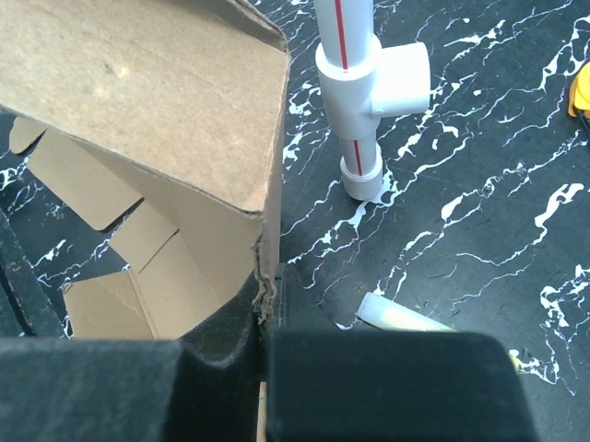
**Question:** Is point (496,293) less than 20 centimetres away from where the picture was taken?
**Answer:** no

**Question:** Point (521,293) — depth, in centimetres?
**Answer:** 30.9 centimetres

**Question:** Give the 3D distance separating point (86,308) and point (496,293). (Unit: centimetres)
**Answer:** 34.7 centimetres

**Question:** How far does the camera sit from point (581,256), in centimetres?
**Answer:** 31.0 centimetres

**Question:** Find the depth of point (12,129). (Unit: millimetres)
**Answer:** 494 millimetres

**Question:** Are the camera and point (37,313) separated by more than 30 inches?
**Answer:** no

